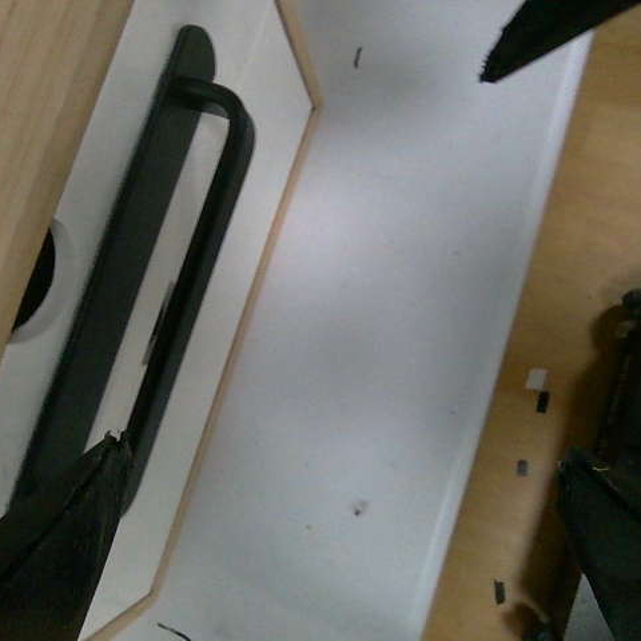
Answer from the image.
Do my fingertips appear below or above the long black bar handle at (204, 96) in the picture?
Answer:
below
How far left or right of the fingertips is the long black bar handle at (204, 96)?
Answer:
3.8cm left
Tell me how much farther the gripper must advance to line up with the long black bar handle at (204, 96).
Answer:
12.7cm
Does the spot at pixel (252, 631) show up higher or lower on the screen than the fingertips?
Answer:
lower
